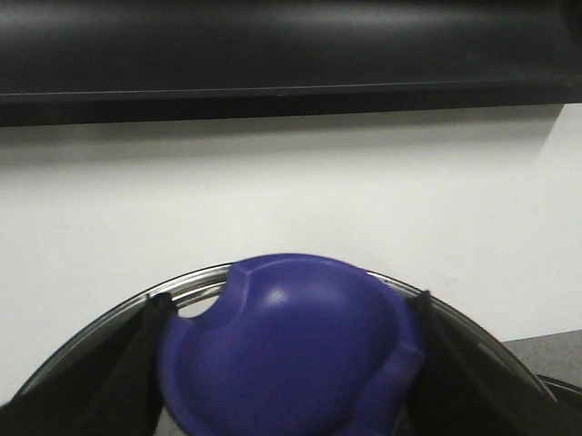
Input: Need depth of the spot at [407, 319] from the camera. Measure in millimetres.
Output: ~104 millimetres.
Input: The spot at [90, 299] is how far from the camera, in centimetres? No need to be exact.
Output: ~43 centimetres.
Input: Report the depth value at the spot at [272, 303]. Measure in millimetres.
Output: ~118 millimetres.
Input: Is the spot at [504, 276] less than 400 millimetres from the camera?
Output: No.
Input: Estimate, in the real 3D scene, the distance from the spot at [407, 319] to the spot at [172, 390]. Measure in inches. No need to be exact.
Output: ~2 inches.
